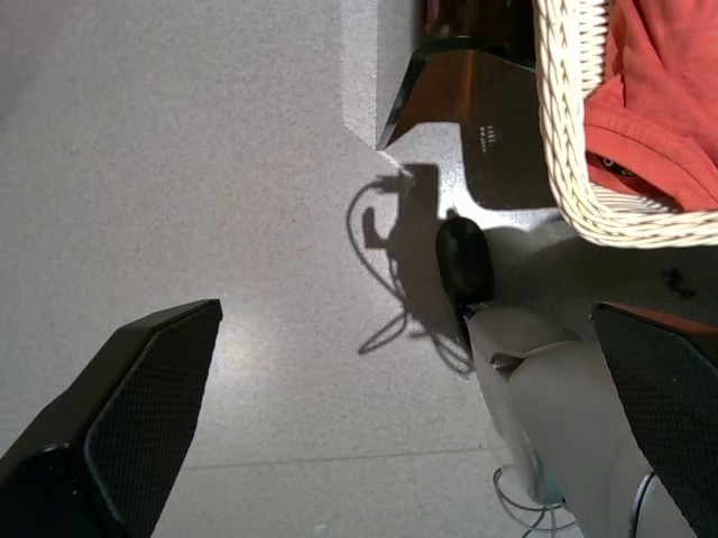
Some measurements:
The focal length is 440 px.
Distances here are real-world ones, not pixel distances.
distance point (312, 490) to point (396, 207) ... 15.4 inches.
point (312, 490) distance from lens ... 23.3 inches.
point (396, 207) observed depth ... 21.2 inches.
